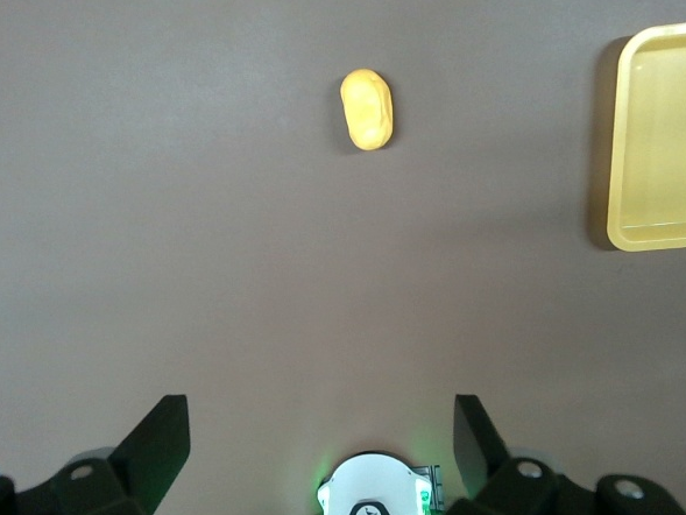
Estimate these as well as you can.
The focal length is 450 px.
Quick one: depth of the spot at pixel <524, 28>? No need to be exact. 519 mm.
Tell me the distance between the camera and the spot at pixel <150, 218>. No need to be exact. 630 mm.
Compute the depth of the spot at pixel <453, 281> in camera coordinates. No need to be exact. 621 mm.
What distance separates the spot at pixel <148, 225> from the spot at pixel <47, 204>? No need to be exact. 147 mm.
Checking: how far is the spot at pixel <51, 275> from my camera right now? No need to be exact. 670 mm.
